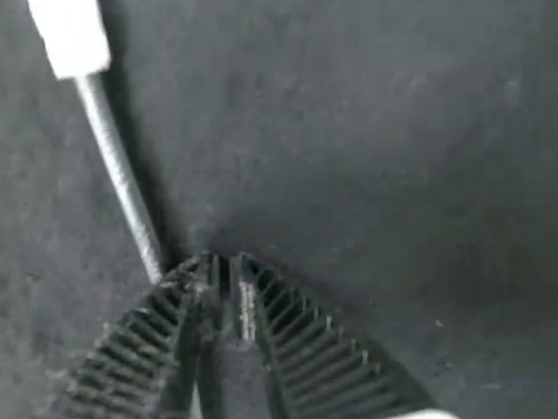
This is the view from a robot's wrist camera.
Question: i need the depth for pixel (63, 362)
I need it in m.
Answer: Approx. 0.128 metres

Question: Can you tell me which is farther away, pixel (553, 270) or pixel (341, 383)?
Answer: Pixel (553, 270)

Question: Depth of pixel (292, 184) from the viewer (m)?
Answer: Approx. 0.114 metres

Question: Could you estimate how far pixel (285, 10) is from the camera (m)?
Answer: Approx. 0.102 metres

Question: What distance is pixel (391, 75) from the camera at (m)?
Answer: Approx. 0.106 metres

